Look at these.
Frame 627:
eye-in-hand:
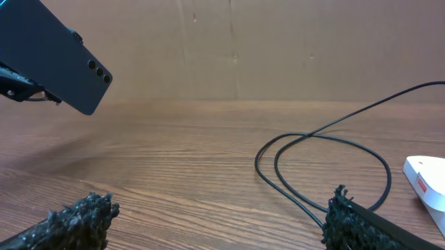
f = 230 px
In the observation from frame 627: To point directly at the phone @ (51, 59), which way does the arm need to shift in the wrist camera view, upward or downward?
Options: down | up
up
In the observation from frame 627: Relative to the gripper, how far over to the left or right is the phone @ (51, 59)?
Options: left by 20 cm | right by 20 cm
left by 20 cm
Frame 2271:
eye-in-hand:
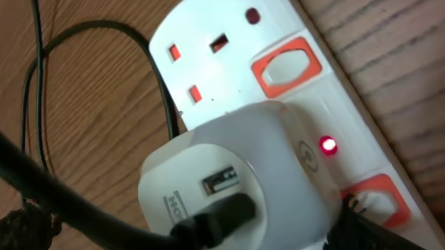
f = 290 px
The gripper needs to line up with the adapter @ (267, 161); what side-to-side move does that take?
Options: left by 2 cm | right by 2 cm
right by 2 cm
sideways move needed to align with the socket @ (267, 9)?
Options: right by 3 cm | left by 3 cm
right by 3 cm
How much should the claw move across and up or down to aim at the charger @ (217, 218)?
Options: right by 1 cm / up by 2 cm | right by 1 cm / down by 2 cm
right by 1 cm / up by 2 cm
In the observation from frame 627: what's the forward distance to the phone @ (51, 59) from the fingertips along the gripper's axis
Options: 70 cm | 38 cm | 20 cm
20 cm
